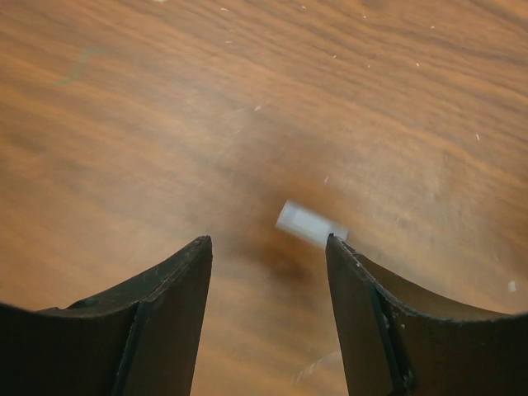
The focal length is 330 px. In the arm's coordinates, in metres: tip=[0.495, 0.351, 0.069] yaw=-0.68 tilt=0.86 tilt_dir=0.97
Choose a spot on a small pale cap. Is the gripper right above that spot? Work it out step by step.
Small pale cap: at (311, 223)
Spot straight below the gripper: (275, 231)
Offset right in the image ≈ 0.021 m
Offset up in the image ≈ 0.004 m
Image right, in the arm's axes = (cos(yaw), sin(yaw)) = (cos(-0.68), sin(-0.68)) = (0.778, -0.629)
Image up, in the arm's axes = (-sin(yaw), cos(yaw)) = (0.629, 0.778)
Move = offset right · image right + offset up · image up = 0.021 · (0.778, -0.629) + 0.004 · (0.629, 0.778) = (0.019, -0.010) m
New position = tip + move = (0.495, 0.351) + (0.019, -0.010) = (0.514, 0.341) m
Distance to move = √(0.019² + (-0.010)²) = 0.021 m
Lined up (within 0.02 m)? 0.021 ≥ 0.02, so no
